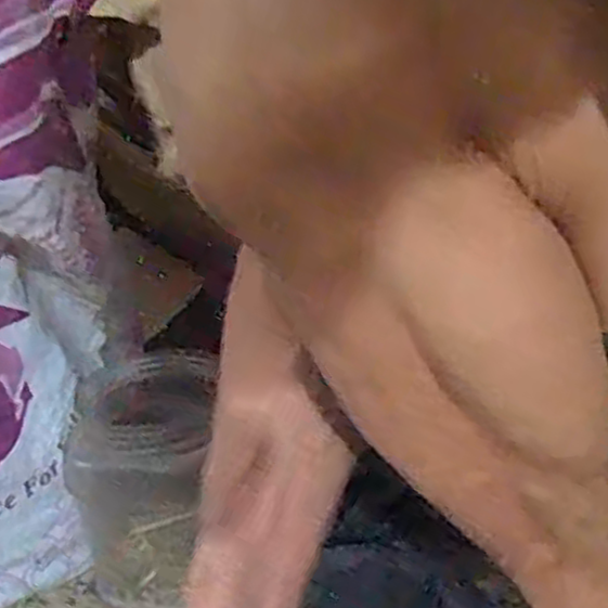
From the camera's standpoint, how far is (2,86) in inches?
16.95

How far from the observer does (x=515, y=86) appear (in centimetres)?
21.5

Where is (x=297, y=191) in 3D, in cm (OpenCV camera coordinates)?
(-0.3, -2.8, 22.4)

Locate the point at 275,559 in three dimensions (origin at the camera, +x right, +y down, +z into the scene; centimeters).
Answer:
(-1.2, 10.8, 33.7)

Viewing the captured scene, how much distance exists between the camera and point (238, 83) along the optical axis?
0.20 m

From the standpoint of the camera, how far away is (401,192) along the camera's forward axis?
223 millimetres

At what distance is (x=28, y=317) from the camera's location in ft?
1.89

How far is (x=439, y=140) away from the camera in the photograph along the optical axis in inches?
8.59

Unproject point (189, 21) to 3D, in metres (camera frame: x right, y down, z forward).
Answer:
(-0.028, -0.065, 0.207)

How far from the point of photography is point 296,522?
34.8 centimetres

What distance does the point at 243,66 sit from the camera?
0.20m

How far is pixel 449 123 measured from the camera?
0.22m
